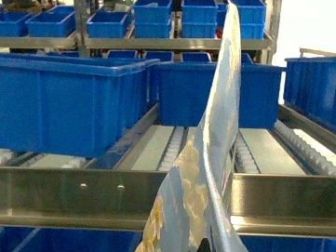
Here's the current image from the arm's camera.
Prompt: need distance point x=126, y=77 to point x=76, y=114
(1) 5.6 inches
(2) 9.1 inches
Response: 1

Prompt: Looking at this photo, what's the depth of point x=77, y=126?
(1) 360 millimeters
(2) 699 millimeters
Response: 2

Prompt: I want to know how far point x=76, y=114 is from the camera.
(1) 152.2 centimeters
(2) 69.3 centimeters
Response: 2

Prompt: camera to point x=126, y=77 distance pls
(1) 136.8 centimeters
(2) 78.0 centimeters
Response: 2

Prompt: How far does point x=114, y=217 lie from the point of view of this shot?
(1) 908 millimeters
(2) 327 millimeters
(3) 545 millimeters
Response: 3

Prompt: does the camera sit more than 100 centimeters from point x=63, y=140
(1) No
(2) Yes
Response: 1

